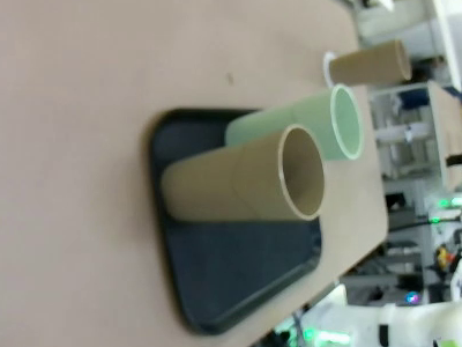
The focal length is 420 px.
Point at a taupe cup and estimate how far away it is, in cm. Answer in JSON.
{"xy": [269, 177], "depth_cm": 34.8}
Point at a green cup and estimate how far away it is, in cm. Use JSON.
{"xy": [328, 113], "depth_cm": 44.8}
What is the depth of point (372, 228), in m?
0.978
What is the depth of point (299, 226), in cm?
67.0
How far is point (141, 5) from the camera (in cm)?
42.3
